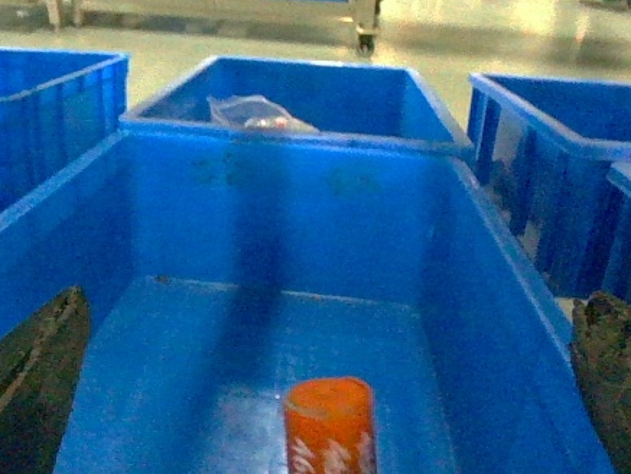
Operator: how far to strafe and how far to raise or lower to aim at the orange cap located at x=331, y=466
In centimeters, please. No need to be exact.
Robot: right by 2 centimetres / down by 13 centimetres
